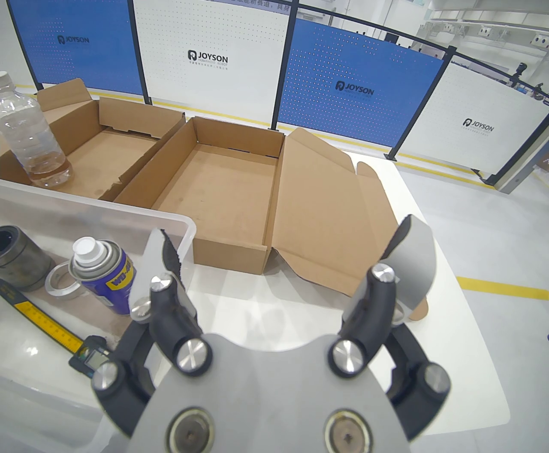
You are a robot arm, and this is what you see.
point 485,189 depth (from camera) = 228 cm
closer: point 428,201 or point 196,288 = point 196,288
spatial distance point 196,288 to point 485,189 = 332 cm
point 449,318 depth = 30 cm
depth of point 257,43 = 184 cm
